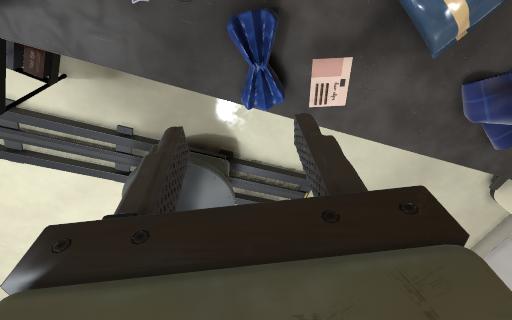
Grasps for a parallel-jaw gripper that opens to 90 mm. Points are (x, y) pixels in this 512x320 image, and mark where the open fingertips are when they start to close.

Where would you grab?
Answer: [[235, 66], [281, 57]]

